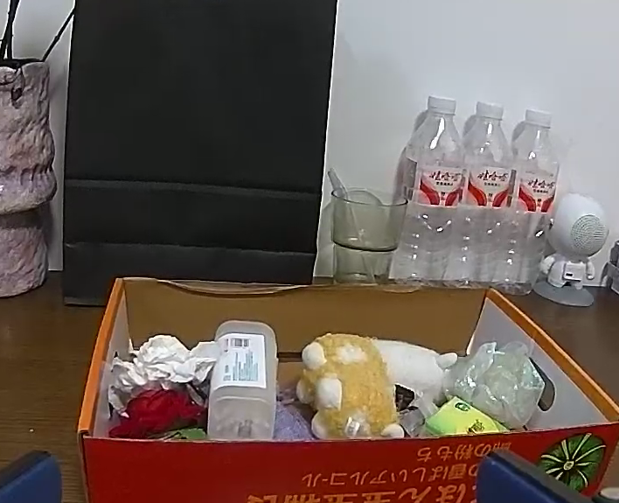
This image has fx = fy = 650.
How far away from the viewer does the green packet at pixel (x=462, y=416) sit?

Around 440 millimetres.

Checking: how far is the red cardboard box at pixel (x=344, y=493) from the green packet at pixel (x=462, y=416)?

Around 130 millimetres.

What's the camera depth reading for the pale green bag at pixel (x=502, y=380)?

Around 465 millimetres.

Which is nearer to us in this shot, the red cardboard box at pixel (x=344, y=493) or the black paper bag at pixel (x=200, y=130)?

The red cardboard box.

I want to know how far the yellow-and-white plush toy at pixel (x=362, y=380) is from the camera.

Around 434 millimetres.

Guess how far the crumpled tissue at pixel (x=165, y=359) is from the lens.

Around 398 millimetres.

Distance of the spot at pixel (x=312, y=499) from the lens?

Around 343 millimetres.

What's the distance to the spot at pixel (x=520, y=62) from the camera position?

Around 754 millimetres.

